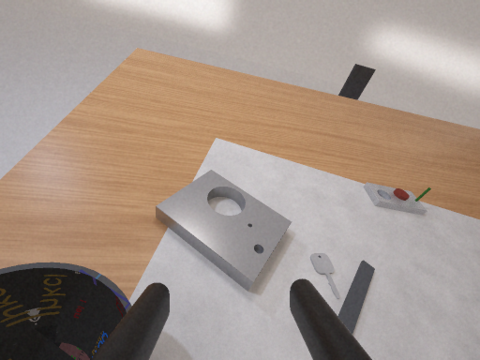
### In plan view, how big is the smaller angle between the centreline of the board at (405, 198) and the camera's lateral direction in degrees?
1

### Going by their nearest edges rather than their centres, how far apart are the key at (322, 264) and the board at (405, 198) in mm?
182

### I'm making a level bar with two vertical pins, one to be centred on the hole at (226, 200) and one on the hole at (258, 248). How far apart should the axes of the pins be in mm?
78

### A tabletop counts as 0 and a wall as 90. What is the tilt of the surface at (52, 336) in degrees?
49

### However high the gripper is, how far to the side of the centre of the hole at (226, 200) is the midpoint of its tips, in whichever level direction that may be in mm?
159

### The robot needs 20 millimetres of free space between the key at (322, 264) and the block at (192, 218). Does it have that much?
Yep.

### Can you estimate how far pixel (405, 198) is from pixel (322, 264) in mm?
258

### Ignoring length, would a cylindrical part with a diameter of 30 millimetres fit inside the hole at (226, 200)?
Yep.

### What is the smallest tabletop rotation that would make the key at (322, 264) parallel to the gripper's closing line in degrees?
82

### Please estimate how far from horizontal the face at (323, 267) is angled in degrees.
1

